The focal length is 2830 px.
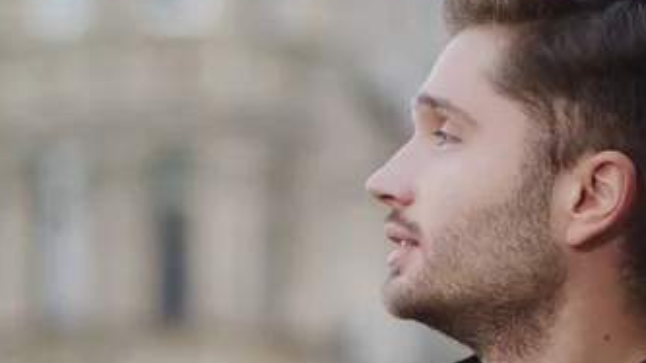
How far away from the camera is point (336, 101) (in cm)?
1952

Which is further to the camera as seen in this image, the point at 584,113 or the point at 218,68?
the point at 218,68

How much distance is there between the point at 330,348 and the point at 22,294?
7.01ft

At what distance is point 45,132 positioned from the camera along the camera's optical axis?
1923 centimetres

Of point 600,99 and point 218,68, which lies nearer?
point 600,99

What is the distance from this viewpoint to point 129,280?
62.8 ft

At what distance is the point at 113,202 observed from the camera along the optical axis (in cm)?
1899

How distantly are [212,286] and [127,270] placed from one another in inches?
23.1

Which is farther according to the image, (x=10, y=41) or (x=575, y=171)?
(x=10, y=41)

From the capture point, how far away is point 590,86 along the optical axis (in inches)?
114

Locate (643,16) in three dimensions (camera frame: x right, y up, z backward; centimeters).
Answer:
(33, 17, -289)

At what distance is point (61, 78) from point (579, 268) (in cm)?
1647

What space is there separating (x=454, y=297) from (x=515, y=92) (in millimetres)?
225

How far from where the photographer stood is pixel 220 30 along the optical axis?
19.2 meters

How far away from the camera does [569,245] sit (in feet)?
9.60

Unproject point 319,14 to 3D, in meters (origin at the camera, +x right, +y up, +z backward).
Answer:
(-0.03, 1.15, -19.54)

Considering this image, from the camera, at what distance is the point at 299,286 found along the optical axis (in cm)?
1957

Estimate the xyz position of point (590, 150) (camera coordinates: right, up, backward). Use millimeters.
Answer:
(276, 32, -2904)

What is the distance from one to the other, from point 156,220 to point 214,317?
0.77 metres

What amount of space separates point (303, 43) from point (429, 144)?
16.5m

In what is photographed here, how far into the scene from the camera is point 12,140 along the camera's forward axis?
19.3 meters
